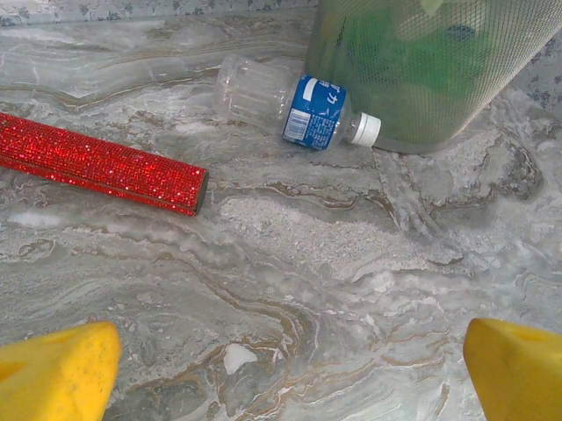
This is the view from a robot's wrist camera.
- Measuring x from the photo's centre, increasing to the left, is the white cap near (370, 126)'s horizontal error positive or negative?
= negative
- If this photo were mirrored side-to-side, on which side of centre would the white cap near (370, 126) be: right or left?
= left
